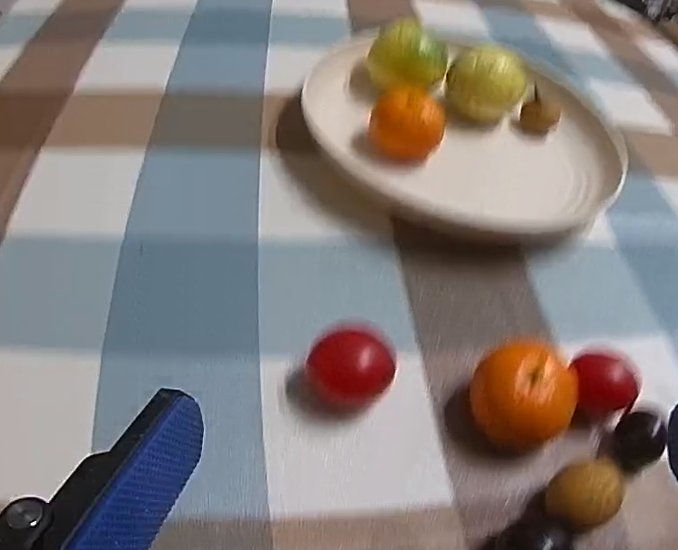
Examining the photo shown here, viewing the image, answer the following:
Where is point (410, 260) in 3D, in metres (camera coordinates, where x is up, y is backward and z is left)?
(0.007, -0.276, -0.035)

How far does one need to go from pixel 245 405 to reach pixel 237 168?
5.63 inches

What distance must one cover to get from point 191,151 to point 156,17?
192 millimetres

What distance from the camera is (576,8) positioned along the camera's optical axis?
0.562 metres

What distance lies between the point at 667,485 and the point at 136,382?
0.229 meters

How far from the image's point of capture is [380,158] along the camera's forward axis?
12.54 inches

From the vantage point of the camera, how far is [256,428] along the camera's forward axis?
211 mm

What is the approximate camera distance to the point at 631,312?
0.265 metres

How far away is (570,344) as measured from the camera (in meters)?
0.250

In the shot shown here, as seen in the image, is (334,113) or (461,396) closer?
(461,396)

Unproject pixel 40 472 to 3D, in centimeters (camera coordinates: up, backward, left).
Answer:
(-7.6, -18.5, 11.7)

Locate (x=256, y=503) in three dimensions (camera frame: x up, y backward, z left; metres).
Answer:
(-0.083, -0.191, 0.032)

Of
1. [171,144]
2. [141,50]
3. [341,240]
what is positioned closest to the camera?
[341,240]

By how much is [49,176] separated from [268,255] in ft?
0.463

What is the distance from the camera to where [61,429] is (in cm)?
19.8

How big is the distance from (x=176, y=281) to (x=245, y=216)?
52 millimetres

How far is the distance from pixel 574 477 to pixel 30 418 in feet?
0.692

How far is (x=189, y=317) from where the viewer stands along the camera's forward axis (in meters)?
0.240

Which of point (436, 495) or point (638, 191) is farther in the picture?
point (638, 191)

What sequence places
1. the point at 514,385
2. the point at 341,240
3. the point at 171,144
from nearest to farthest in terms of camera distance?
1. the point at 514,385
2. the point at 341,240
3. the point at 171,144

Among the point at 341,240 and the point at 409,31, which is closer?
the point at 341,240

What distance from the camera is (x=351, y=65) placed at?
0.368m

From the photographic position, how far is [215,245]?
269 mm
